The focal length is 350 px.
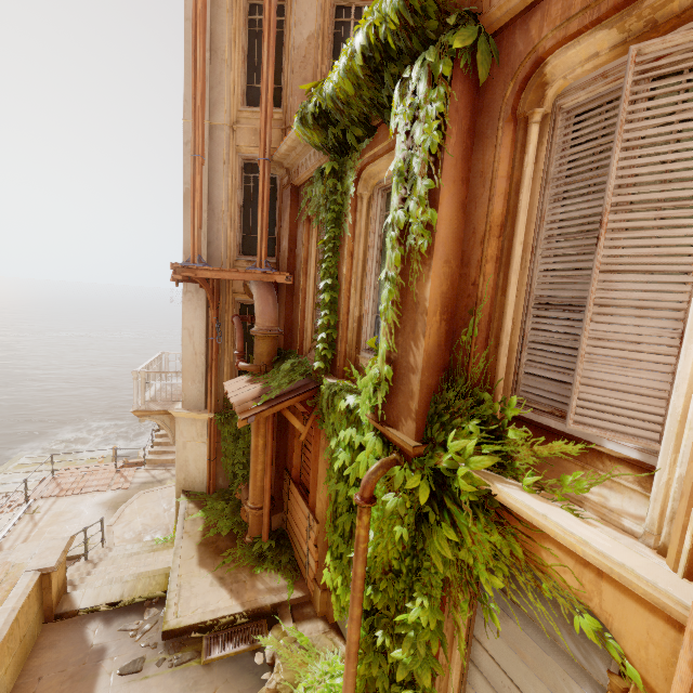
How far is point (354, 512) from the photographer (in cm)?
495

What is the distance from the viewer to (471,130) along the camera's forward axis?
10.8 ft

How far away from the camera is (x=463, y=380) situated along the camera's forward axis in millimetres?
3441

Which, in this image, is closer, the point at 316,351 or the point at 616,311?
the point at 616,311

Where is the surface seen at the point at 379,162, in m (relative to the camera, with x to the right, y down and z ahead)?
(0.48, -2.68, 5.05)

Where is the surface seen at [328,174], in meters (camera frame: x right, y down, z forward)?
(-0.31, -2.98, 6.02)

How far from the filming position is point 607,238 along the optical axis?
2.56 meters

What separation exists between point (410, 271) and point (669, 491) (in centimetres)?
256

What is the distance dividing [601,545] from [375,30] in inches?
195

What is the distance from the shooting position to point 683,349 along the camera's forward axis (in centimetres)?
206

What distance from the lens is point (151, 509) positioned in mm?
12508

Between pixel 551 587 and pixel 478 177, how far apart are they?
3498mm

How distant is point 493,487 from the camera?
291 cm

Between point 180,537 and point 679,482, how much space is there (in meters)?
9.42

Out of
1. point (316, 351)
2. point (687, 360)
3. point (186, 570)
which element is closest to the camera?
point (687, 360)

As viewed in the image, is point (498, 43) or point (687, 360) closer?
point (687, 360)

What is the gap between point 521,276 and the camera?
316cm

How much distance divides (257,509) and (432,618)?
550 centimetres

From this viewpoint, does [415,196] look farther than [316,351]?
No

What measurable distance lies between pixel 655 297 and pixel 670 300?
0.25 ft

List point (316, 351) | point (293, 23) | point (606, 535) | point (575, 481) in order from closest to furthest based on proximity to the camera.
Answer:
point (606, 535) < point (575, 481) < point (316, 351) < point (293, 23)

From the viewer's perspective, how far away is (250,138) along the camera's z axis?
9.14 meters

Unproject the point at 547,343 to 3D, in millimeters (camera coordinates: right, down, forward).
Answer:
(1737, -23, 2996)
